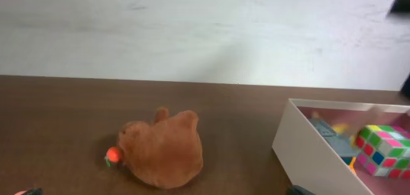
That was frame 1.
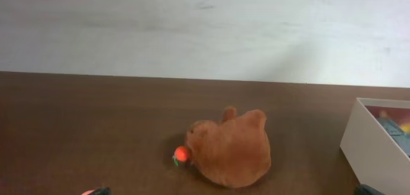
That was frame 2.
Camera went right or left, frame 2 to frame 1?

Right

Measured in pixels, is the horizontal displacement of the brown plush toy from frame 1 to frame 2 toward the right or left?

Right

